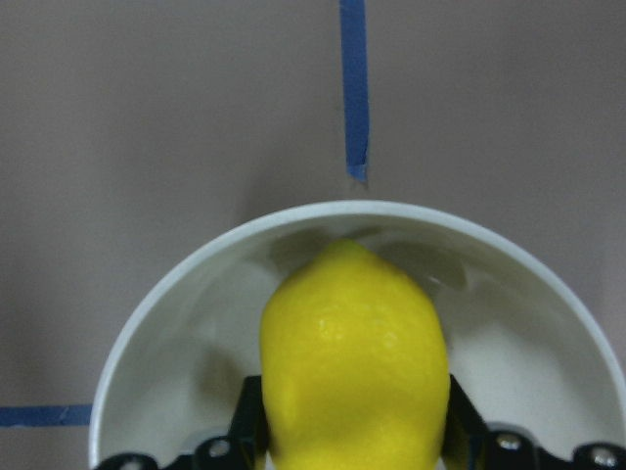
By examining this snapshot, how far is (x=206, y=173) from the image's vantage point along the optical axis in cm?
18.8

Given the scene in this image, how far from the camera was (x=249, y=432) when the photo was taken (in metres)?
0.12

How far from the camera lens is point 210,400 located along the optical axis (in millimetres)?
172

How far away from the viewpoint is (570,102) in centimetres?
17.7

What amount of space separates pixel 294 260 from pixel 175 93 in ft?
0.28

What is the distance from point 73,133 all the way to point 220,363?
0.11 metres

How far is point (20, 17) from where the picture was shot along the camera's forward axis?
0.18 meters

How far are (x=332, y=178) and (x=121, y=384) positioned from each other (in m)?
0.11

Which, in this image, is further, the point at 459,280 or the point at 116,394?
the point at 459,280

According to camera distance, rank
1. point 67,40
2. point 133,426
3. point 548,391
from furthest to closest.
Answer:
point 67,40 > point 548,391 > point 133,426

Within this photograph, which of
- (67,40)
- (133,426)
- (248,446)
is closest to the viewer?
(248,446)

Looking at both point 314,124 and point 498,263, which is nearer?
point 498,263

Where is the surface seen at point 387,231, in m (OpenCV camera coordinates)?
(0.026, -0.001, 0.166)

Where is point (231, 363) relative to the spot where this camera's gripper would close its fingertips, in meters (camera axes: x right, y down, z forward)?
(-0.045, -0.007, 0.020)

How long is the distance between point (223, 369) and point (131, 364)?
0.170ft

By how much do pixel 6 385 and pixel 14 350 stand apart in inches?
0.70

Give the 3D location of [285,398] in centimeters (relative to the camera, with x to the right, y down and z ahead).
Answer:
(-0.9, 4.8, 13.4)

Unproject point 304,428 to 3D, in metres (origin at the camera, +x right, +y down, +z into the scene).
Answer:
(-0.003, 0.056, 0.132)

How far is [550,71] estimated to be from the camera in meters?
0.18

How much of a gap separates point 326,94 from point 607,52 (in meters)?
0.11

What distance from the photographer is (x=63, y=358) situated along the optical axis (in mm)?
202

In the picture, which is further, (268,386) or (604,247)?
(604,247)

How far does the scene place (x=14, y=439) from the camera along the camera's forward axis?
8.23 inches

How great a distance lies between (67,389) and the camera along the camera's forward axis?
20.4cm

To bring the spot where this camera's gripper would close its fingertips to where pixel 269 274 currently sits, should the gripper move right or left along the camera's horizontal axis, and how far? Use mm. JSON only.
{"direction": "left", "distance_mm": 29}

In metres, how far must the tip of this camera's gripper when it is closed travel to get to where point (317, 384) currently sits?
0.03

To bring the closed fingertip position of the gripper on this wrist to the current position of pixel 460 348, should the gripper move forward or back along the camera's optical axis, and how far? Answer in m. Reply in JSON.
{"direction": "forward", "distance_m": 0.024}
